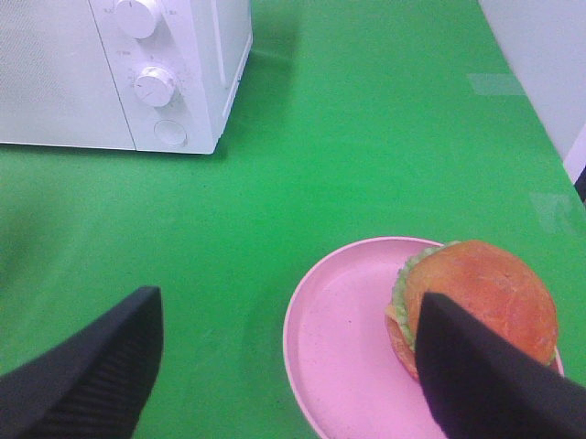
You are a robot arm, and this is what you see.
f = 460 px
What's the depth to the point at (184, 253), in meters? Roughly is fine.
0.44 meters from the camera.
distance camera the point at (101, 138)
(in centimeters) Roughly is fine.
The point at (101, 138) sits about 52 centimeters away.
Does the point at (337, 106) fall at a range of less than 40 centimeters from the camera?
no
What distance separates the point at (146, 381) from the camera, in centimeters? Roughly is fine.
11 centimeters, roughly.
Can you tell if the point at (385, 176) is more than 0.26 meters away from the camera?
yes
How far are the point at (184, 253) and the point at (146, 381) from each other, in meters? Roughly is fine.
0.34 meters or so.
